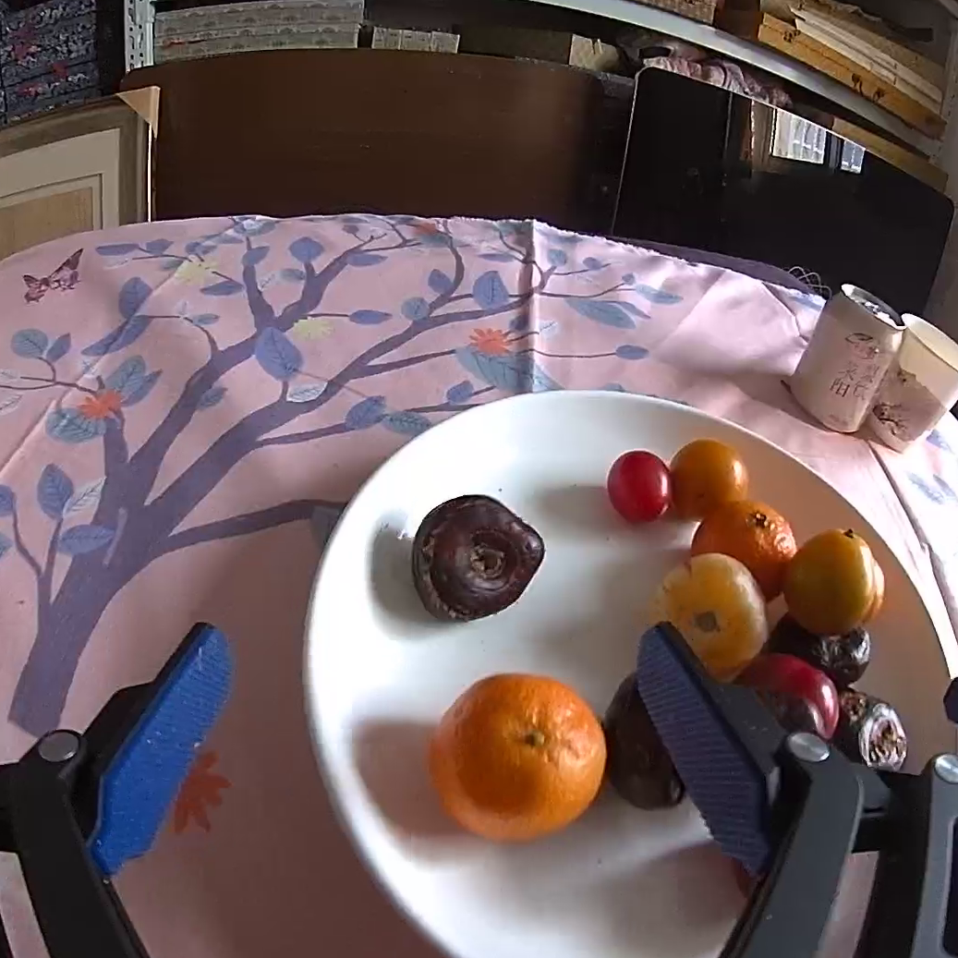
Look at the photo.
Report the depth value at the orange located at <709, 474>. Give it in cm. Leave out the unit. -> 21.8
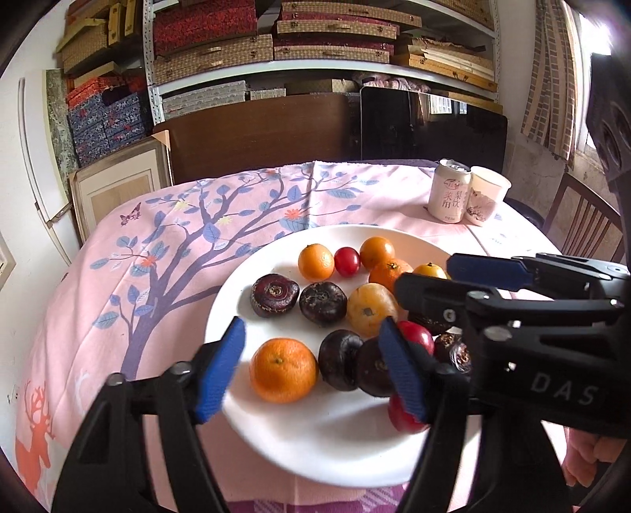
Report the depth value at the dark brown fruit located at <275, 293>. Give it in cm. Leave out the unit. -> 21.1
